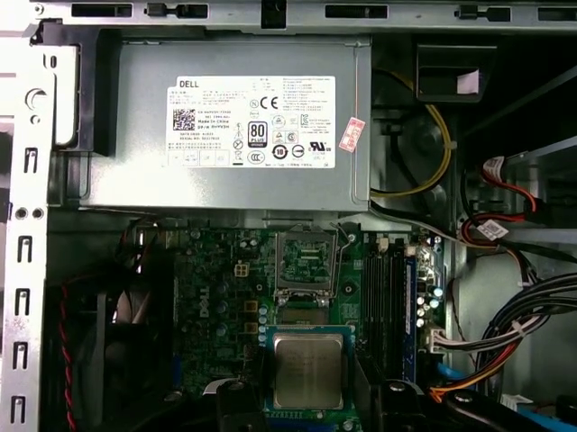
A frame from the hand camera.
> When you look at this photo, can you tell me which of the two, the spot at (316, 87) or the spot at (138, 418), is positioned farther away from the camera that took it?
the spot at (316, 87)
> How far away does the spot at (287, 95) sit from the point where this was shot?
approximately 163 millimetres
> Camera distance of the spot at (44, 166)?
approximately 150 millimetres
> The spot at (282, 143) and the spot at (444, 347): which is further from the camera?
the spot at (444, 347)
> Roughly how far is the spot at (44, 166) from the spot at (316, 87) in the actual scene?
approximately 124 millimetres
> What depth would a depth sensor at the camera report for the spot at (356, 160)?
approximately 162 millimetres
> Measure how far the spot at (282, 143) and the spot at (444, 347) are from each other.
approximately 206 millimetres
